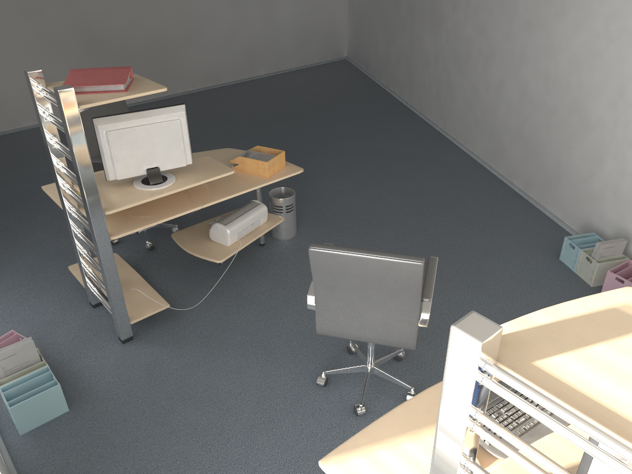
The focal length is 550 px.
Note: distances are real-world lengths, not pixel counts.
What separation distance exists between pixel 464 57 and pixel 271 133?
7.63 feet

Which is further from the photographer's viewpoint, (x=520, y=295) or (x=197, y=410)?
(x=520, y=295)

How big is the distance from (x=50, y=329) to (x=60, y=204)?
31.6 inches

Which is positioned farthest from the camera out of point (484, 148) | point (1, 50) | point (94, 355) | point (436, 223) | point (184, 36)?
point (184, 36)

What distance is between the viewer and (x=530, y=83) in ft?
15.5

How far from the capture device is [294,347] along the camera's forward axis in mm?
3309

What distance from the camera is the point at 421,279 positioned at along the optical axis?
2.27 meters

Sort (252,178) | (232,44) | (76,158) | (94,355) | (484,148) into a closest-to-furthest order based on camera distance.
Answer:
(76,158)
(94,355)
(252,178)
(484,148)
(232,44)

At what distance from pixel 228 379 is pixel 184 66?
591cm

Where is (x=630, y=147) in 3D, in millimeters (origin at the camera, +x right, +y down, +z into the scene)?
(2148, -613, 3738)

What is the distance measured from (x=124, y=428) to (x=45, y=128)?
1.68m

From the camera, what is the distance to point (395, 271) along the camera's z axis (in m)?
2.27

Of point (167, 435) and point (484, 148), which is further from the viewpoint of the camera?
point (484, 148)

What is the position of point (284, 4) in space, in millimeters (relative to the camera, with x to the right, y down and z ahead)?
(-495, -3619, 8523)

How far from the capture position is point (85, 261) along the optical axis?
3.49 meters

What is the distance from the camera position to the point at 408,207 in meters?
4.86

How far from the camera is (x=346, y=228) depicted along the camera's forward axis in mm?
4551

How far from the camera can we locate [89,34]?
22.4ft

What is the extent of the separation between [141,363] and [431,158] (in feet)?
12.4

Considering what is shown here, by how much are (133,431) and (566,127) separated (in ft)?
12.5

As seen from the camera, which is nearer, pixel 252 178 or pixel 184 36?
pixel 252 178

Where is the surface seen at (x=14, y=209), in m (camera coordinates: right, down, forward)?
(-2.71, -0.25, 4.92)

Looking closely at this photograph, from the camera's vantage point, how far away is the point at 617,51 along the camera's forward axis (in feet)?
12.3
